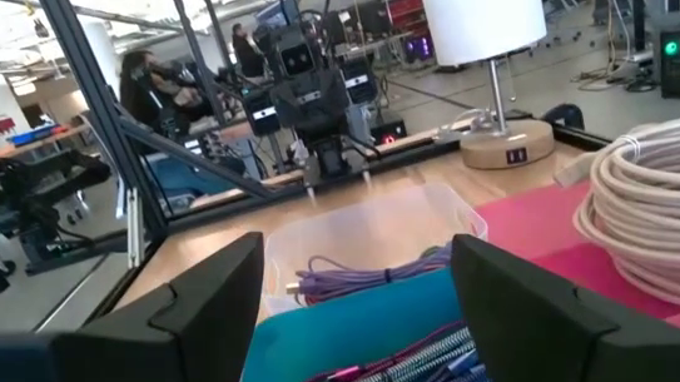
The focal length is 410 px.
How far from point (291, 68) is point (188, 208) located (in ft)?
1.385

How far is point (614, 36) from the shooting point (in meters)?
4.202

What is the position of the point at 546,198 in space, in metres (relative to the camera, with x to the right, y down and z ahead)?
(0.194, 0.007, 0.391)

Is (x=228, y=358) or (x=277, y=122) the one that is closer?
(x=228, y=358)

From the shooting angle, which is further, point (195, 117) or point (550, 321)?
point (195, 117)

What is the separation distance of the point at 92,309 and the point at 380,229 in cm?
42.7

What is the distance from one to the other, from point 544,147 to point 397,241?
30.4 centimetres

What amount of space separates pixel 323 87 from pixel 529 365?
51.4 cm

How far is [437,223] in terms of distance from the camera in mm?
460

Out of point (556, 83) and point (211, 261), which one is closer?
point (211, 261)

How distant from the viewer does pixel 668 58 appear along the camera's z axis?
3.057m

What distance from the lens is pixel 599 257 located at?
37.9cm

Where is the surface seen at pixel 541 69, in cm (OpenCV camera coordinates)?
(241.4, -146.1, 493.3)

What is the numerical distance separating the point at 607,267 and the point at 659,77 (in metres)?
3.696

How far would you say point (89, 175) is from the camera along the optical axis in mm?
914

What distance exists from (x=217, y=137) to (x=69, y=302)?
167.5 cm

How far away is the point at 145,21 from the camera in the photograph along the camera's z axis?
14.125 ft

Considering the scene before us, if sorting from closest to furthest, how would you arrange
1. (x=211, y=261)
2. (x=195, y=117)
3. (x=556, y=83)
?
(x=211, y=261)
(x=195, y=117)
(x=556, y=83)

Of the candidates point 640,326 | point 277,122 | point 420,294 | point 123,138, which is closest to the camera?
point 640,326

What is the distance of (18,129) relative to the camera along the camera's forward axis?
4.406 m

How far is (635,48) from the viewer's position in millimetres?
3806

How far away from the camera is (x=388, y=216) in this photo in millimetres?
478

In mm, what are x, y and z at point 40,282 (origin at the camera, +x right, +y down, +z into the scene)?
(-2357, 720, 3100)
